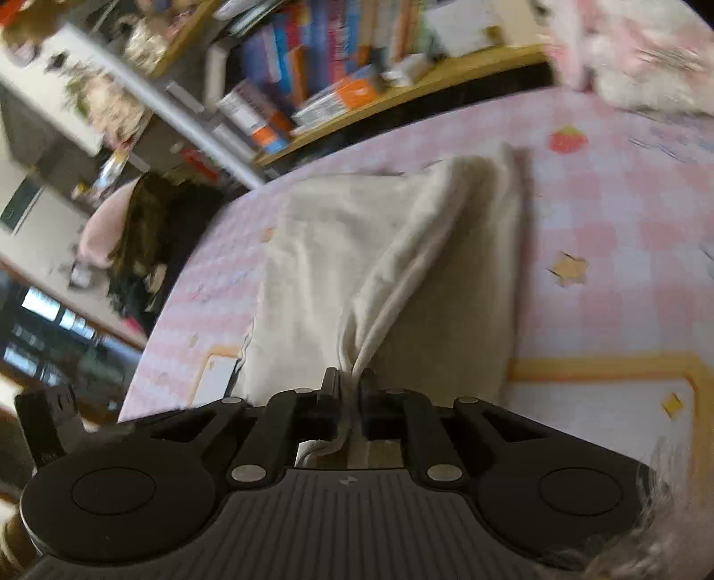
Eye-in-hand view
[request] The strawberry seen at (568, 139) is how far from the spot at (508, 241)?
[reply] About 12.7 cm.
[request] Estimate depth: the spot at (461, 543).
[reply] About 3.8 cm.
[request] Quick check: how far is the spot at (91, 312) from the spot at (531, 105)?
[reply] About 281.3 cm.
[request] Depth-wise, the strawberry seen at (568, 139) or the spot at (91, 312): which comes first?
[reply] The strawberry seen at (568, 139).
